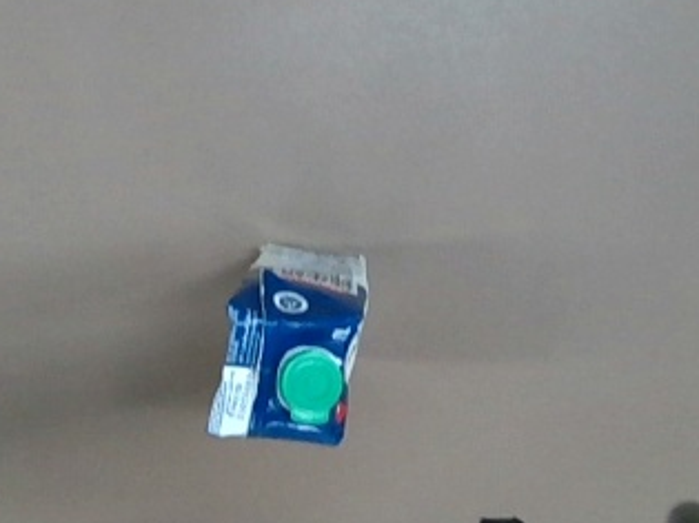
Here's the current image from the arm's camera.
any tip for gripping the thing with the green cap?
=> grip the sides gently, don't crush it
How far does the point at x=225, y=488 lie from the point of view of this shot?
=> The camera is 64.6 centimeters from the point at x=225, y=488.
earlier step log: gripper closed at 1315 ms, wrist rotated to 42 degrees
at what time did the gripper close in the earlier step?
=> the gripper closed at 1315 ms.
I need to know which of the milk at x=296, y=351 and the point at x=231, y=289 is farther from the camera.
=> The point at x=231, y=289 is the more distant one.
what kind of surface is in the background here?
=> it's a plain, smooth grayish-brown surface with some soft shadows on it.
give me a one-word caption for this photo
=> carton
